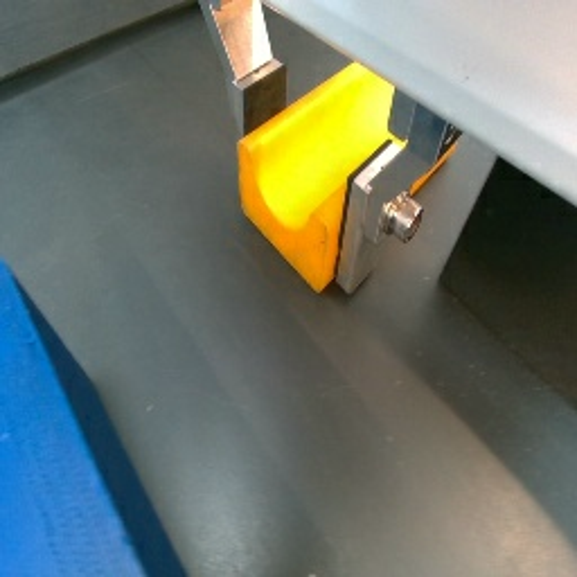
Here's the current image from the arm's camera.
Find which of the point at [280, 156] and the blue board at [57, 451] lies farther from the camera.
the point at [280, 156]
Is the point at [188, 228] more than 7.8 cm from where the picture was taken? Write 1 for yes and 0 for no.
1
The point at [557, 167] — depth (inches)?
~2.3 in
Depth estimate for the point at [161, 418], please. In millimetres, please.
~115 mm
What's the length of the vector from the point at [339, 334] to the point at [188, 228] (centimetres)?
~7.3 cm
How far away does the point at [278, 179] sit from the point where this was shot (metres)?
~0.145 m
